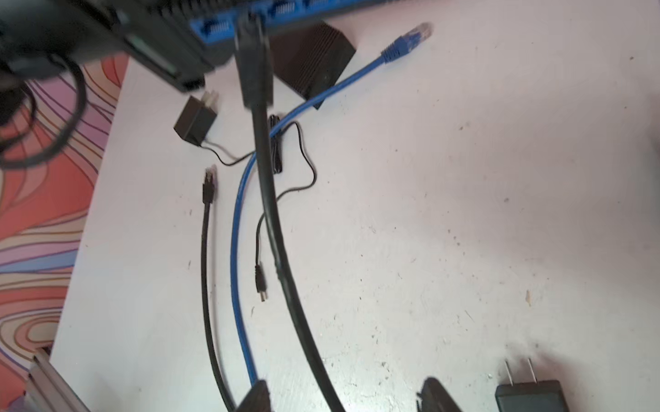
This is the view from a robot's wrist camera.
nearer to lens (the bench @ (489, 232) / the small adapter @ (195, 123)): The bench
closest to lens, the surface at (527, 134) or the surface at (105, 127): The surface at (527, 134)
range offset the surface at (82, 193) behind the surface at (129, 45): 476 mm
estimated 3D distance, the small adapter @ (195, 123) to the bench @ (489, 232): 361 mm
distance camera to the surface at (9, 83): 154 mm
distance the surface at (527, 134) to the surface at (9, 83): 297 mm
